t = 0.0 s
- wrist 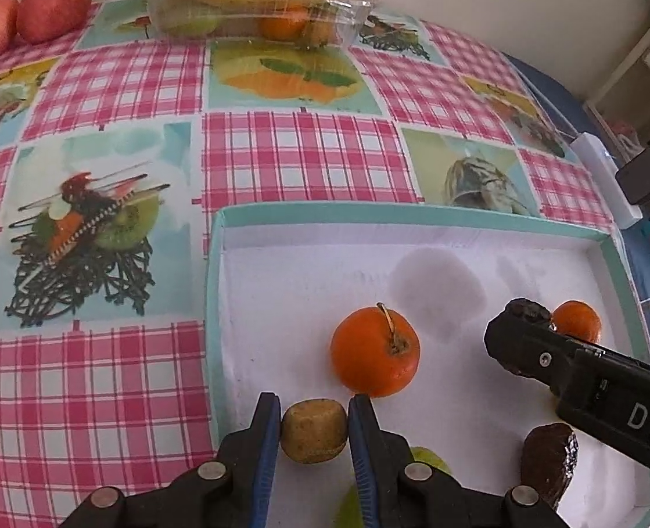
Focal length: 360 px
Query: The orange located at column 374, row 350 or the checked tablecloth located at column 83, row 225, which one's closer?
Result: orange
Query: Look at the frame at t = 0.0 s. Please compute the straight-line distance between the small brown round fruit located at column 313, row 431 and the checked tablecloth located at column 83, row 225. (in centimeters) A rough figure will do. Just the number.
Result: 14
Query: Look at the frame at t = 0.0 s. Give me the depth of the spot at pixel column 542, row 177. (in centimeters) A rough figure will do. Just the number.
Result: 26
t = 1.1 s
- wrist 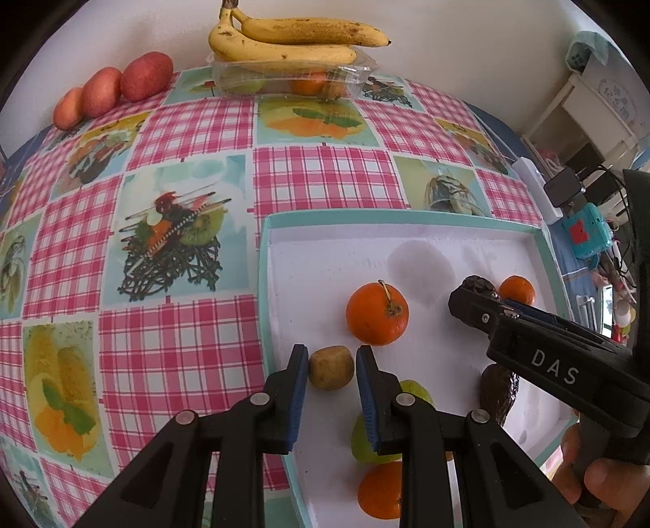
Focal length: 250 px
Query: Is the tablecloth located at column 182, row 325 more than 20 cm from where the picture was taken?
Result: No
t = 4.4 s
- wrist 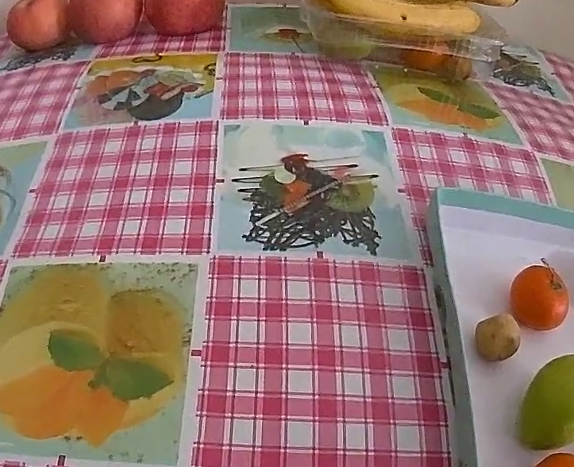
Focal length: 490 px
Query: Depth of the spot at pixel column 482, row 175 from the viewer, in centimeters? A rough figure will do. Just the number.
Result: 34
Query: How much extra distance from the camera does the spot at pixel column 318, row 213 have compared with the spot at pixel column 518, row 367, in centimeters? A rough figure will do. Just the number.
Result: 6
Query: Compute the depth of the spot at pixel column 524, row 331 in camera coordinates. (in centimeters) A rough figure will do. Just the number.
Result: 25
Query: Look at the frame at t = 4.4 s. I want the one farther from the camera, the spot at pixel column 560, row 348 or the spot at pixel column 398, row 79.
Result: spot at pixel column 398, row 79
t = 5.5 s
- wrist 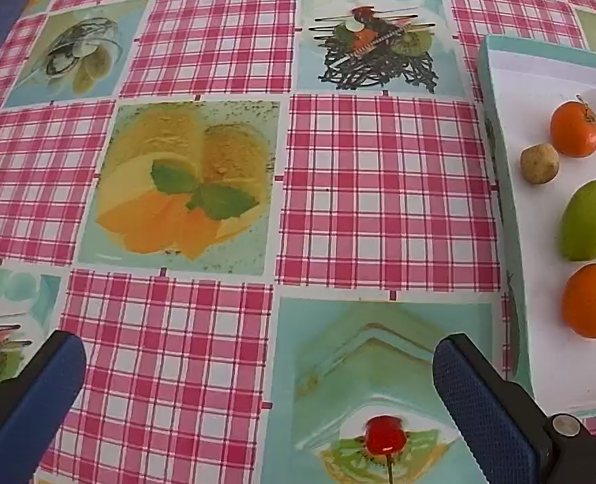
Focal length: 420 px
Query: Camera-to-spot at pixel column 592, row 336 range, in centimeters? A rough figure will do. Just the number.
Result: 17
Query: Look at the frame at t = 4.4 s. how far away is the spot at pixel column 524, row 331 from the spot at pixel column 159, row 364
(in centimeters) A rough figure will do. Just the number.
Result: 20
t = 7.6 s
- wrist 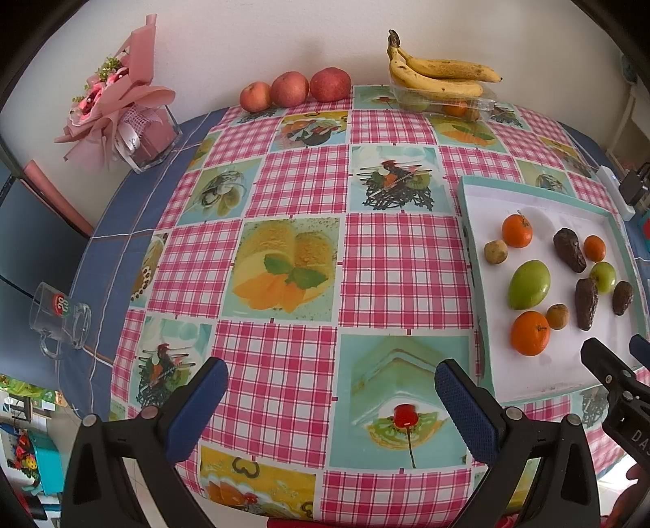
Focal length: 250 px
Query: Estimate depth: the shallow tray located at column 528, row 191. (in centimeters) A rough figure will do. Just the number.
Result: 21
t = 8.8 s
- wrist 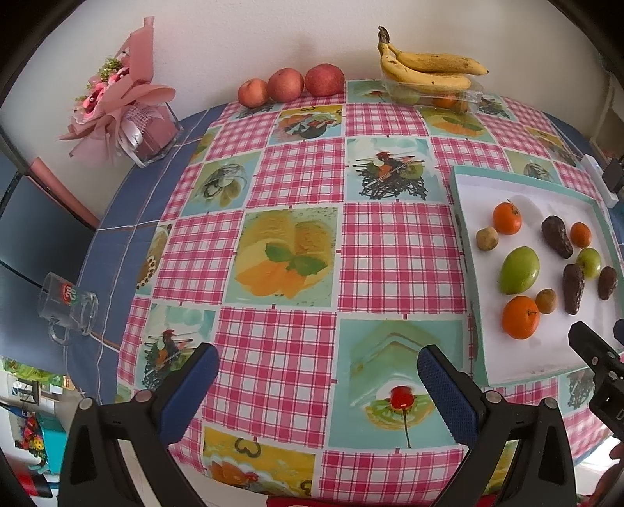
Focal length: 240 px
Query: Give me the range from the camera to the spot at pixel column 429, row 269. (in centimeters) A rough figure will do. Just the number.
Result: 21
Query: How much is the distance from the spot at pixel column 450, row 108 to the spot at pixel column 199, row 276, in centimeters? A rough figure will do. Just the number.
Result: 48
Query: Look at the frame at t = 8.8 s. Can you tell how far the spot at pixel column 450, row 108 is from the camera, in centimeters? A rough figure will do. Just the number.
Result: 30
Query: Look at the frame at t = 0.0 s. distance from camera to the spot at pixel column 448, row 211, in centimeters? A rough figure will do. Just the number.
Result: 17
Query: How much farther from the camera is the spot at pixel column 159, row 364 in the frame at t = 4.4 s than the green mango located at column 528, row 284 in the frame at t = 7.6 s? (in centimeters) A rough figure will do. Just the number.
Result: 6
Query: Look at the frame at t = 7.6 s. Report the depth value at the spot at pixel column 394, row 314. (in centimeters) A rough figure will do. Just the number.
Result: 21
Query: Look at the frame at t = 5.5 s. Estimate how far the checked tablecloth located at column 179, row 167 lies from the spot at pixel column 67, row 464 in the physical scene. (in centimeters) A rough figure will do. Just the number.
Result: 19
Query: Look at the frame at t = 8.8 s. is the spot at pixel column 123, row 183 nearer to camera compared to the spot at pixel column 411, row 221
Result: No
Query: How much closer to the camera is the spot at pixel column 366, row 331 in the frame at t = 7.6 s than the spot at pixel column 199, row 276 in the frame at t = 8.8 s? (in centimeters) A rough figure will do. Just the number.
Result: 5
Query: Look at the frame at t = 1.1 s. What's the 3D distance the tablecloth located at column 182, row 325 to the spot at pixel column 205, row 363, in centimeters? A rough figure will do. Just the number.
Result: 3
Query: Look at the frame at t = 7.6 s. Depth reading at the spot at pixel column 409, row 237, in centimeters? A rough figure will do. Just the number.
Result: 24
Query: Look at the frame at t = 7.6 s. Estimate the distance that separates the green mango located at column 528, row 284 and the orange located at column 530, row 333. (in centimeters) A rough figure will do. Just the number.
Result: 4
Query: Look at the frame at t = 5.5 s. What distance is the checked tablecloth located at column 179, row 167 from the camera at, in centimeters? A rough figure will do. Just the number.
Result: 24
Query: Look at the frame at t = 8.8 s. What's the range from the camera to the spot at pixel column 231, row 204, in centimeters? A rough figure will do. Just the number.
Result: 30
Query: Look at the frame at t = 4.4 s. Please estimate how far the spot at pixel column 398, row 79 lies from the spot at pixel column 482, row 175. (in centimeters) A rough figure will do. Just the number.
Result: 12
